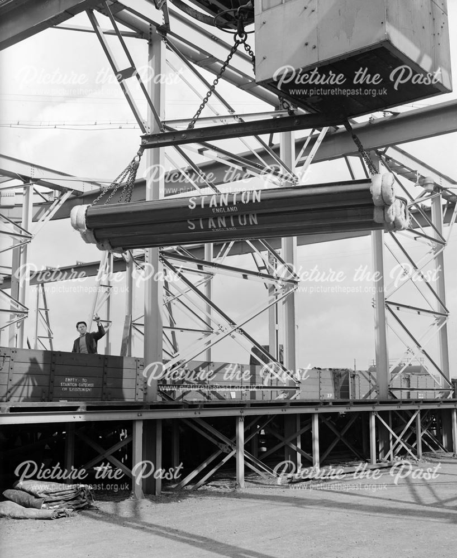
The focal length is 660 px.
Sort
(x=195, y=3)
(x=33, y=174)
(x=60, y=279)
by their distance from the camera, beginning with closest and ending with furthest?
(x=195, y=3), (x=33, y=174), (x=60, y=279)

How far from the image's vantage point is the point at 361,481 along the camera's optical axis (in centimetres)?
1672

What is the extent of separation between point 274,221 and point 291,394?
10800 millimetres

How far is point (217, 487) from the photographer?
49.6 ft

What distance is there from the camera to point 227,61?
29.6 feet

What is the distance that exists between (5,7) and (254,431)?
424 inches

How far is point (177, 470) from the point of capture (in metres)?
15.0

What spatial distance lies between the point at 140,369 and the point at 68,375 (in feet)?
6.24

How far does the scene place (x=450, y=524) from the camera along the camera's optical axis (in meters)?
11.0

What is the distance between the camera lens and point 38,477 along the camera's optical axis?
12.8 meters

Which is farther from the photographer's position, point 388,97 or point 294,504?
point 294,504

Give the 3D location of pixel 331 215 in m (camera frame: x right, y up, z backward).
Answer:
(1.23, 0.75, -7.89)

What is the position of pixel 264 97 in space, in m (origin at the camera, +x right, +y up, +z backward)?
(1.05, 5.31, -19.41)

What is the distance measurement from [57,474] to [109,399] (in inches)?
68.9

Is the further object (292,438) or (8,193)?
(8,193)

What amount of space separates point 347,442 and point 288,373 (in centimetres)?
322

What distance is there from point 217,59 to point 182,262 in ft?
17.3

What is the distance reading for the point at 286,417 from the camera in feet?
57.6

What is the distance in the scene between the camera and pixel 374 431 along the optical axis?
1973 centimetres

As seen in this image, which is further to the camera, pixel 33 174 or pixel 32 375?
pixel 33 174

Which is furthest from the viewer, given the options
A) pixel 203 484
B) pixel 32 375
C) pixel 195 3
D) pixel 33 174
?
pixel 33 174

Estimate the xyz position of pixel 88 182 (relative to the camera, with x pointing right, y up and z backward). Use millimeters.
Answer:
(-4950, 3409, -23453)

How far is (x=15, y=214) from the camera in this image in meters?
25.6
